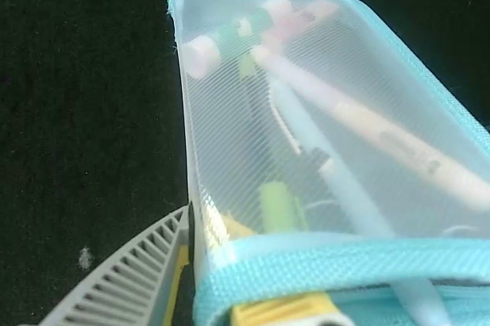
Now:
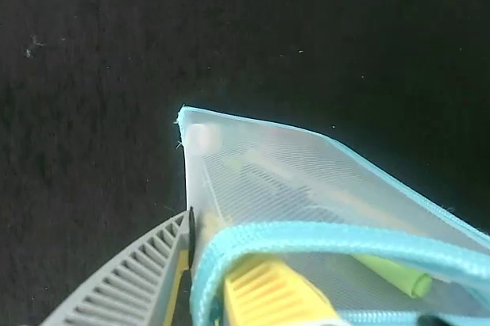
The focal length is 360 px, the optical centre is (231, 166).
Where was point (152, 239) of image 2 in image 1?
on the gripper
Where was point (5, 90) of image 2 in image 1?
out of view
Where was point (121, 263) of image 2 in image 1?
on the gripper
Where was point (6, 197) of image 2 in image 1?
out of view
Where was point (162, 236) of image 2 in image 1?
on the gripper
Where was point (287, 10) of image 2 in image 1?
out of view
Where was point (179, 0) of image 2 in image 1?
out of view
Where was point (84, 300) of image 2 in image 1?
on the gripper
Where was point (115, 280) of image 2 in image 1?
on the gripper
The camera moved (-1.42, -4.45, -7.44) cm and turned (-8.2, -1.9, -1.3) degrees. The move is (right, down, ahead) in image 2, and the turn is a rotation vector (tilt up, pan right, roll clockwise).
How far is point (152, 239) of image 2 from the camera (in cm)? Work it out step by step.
Match in image 1: it moves with the camera, so can't triangulate
Estimated depth ≈ 11.4 cm
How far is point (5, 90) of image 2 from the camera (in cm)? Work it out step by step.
Match in image 1: out of view, so can't triangulate
Estimated depth ≈ 30.8 cm
